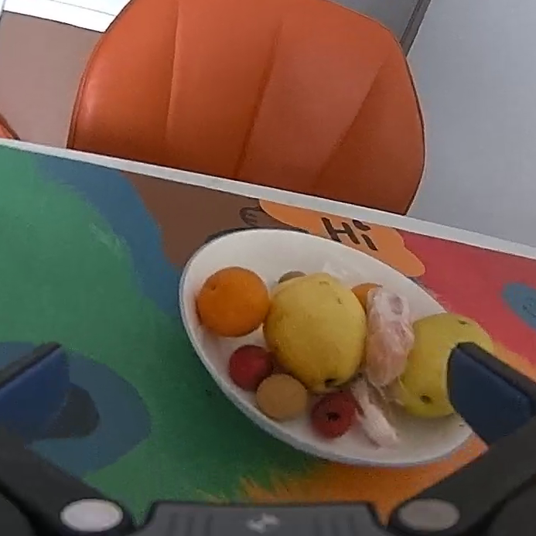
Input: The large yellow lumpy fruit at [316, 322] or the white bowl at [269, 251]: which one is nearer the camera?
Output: The large yellow lumpy fruit sits closer.
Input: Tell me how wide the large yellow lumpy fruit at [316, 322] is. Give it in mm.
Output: Looks like 55 millimeters.
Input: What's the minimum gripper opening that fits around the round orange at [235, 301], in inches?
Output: Somewhere near 1.6 inches.
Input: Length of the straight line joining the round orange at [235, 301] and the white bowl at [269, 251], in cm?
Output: Approximately 8.9 centimeters.
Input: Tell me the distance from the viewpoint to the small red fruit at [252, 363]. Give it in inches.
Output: 12.2 inches, roughly.
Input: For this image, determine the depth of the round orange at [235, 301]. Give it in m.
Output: The depth is 0.316 meters.
